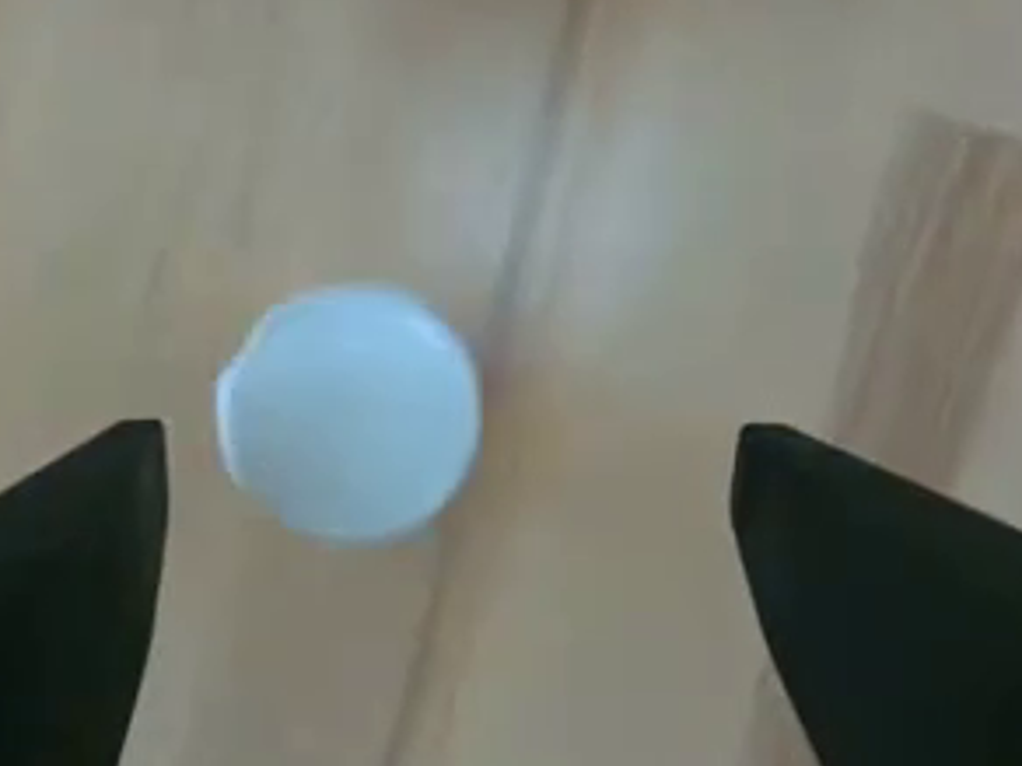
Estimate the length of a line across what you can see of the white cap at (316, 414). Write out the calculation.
Actual span ≈ 2.6 cm
Edges: (215, 414), (481, 414)
Span in pixels = 481 − 215 = 266 px
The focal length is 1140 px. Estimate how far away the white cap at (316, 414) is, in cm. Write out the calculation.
Distance from the camera = focal length × actual span ÷ span in pixels = 1140 × 2.6 ÷ 266 = 11.1 cm
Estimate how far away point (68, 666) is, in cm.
7.8
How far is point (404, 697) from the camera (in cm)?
17.5
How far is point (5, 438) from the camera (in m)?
0.172
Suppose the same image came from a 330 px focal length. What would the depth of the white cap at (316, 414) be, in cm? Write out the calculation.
Distance from the camera = focal length × actual span ÷ span in pixels = 330 × 2.6 ÷ 266 = 3.2 cm
